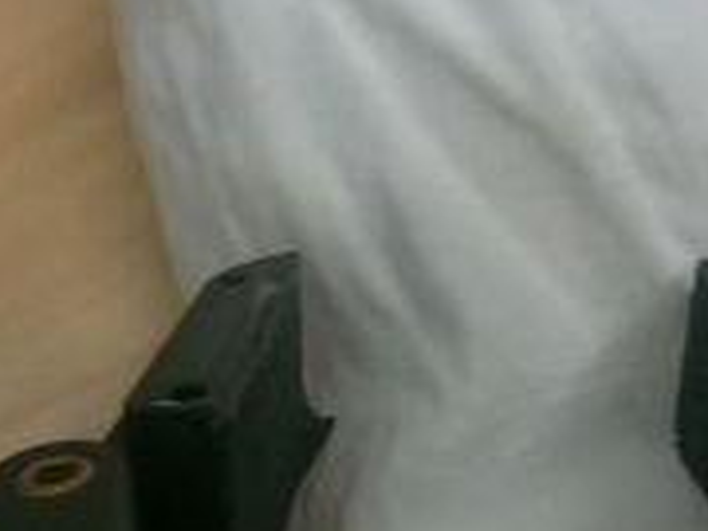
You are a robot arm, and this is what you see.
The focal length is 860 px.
Input: Check: the surface at (639, 80) nearer than 8 inches to camera?
Output: yes
Input: Let me know the depth of the surface at (580, 60).
Output: 5 inches
Input: Given the surface at (615, 403) and the surface at (285, 88), return the one farther from the camera.
Output: the surface at (285, 88)
Input: Depth to the surface at (481, 489), please.
Output: 4 inches
Input: Tell me the distance from the viewpoint to the surface at (5, 249).
Output: 5 inches
Input: Work out how far the surface at (234, 222) is from the camera's viewpoint.
Output: 4 inches
